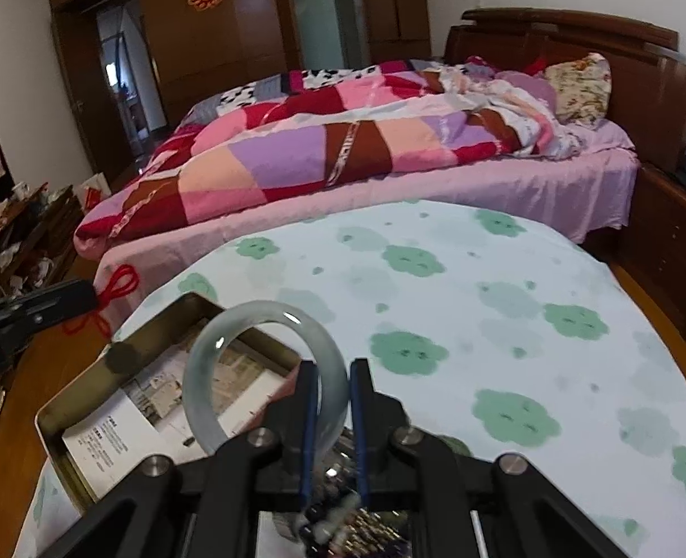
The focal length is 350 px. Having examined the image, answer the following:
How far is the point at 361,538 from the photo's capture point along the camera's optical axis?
0.157 metres

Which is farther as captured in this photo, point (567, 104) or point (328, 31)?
point (328, 31)

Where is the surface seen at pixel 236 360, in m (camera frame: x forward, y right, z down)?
(0.290, -0.094, 0.073)

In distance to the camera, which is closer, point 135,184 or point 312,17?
point 135,184

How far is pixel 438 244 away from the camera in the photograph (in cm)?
38.5

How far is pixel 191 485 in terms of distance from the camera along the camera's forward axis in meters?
0.062

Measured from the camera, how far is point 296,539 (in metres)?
0.170

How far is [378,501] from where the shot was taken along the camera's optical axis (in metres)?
0.065

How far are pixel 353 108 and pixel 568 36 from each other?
1.321 m

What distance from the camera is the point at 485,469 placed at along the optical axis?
0.067 m

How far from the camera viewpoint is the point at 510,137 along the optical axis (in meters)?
0.953

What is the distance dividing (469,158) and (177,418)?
0.977 m

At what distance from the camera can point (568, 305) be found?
0.939 ft

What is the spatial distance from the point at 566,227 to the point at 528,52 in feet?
4.033

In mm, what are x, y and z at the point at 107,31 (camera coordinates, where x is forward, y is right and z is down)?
(2538, -2742, -2960)

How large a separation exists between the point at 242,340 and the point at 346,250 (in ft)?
0.534
